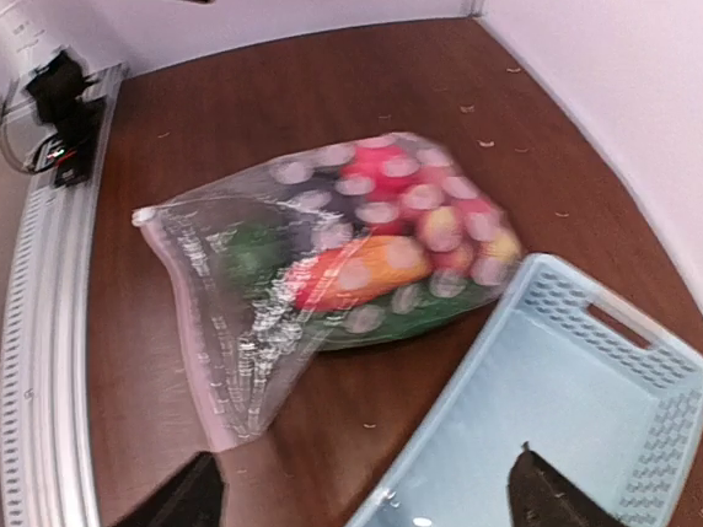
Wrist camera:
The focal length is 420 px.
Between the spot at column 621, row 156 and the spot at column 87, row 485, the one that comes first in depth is the spot at column 87, row 485.
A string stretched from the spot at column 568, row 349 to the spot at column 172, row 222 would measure 44.3 centimeters.
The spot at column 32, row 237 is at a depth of 45.2 centimeters.
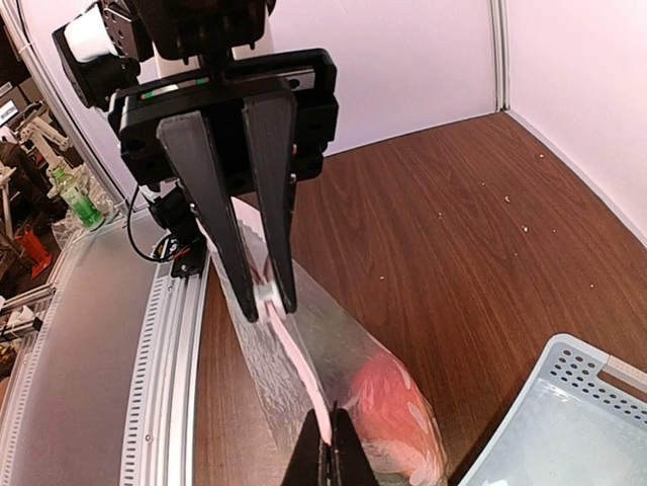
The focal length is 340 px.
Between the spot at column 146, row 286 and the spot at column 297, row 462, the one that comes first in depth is the spot at column 297, row 462.
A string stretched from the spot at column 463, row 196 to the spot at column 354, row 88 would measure 33.5 centimeters.
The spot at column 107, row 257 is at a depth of 71.4 centimeters.
